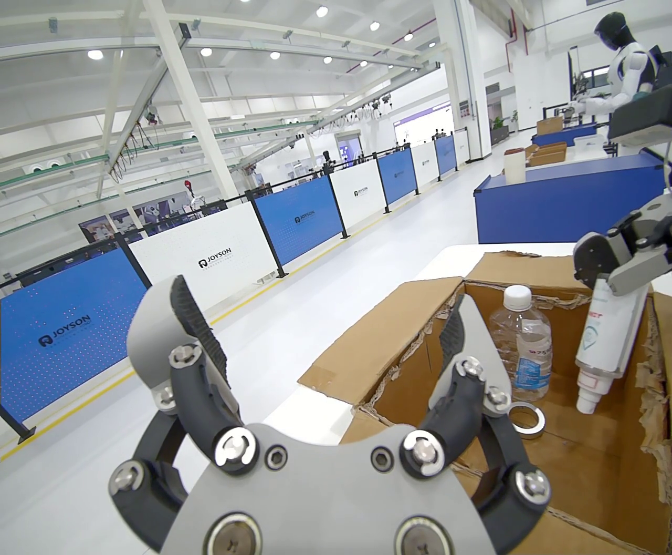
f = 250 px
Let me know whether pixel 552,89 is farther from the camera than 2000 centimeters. nope
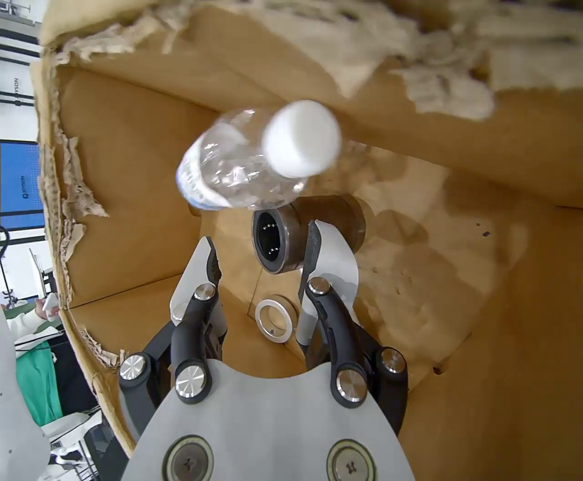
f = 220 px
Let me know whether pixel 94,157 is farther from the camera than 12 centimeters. yep
